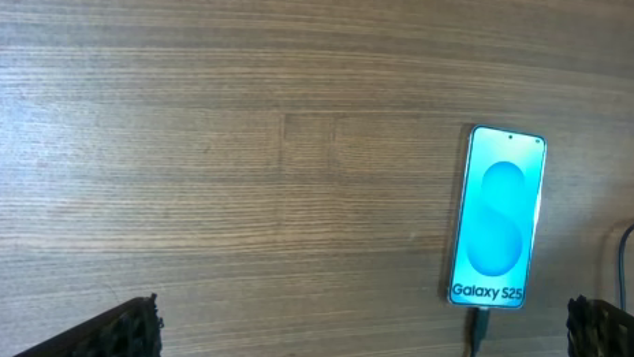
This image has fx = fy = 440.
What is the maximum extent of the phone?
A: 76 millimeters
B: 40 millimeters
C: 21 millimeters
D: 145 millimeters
D: 145 millimeters
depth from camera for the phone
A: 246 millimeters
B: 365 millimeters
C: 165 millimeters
B: 365 millimeters
